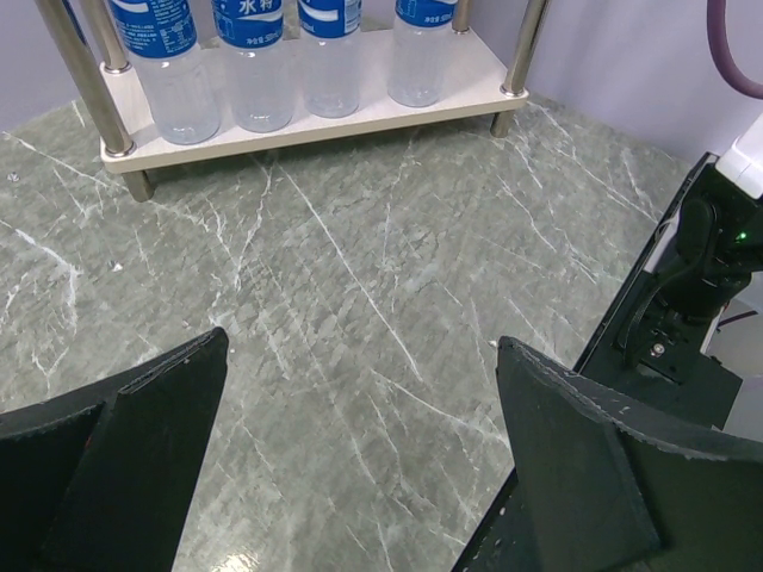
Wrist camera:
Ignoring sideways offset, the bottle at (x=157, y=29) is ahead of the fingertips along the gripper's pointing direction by 34 cm.
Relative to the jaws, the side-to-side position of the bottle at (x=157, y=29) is 19 cm left.
